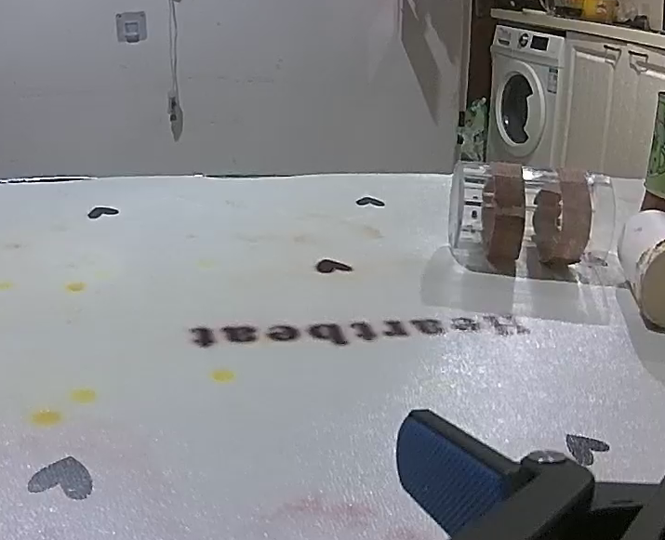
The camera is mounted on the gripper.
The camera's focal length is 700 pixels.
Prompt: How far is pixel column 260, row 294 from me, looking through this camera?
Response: I'd estimate 465 mm.

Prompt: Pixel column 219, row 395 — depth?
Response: Roughly 349 mm.

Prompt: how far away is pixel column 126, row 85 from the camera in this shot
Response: Roughly 1218 mm from the viewpoint.

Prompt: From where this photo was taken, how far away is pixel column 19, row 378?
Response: 338 mm from the camera.

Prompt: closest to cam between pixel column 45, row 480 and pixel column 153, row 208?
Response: Pixel column 45, row 480 is nearer.

